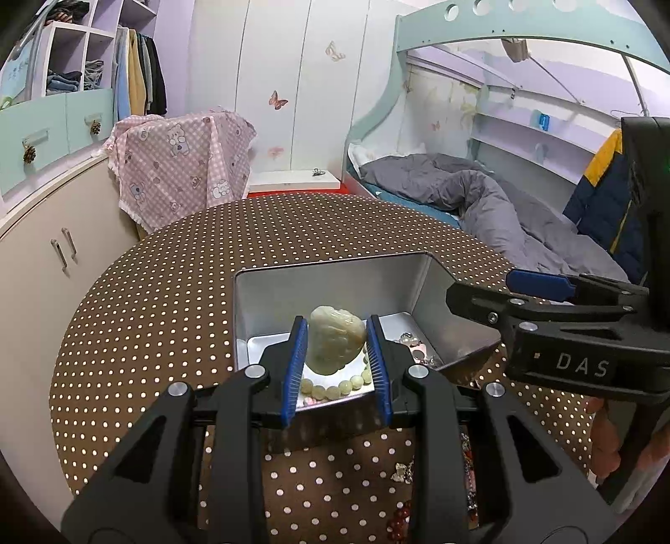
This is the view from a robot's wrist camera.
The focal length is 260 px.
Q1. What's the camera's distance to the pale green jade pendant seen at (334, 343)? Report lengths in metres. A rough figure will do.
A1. 0.12 metres

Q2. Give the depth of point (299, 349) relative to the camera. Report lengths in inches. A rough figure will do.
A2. 4 inches

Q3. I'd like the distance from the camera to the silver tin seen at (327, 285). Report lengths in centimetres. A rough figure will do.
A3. 18 centimetres

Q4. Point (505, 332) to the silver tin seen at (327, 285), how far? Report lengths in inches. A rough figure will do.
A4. 5 inches

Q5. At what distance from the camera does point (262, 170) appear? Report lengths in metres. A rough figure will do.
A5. 1.63 metres

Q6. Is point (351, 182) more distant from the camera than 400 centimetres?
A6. no

